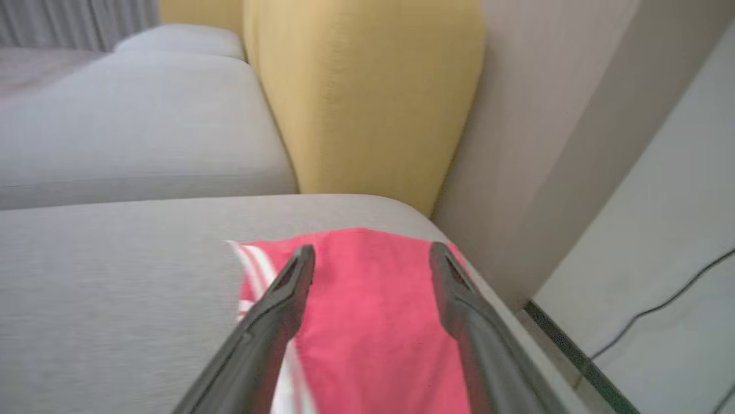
Point (x=218, y=200) — depth? Tell me briefly. Seen from the camera, point (x=218, y=200) lies at a depth of 36.4 centimeters.
Give a pixel on a wall, and its distance along the optical axis in centimetres. Write 'can't see it' for anything that's not in the picture. (x=545, y=115), 43.7 centimeters
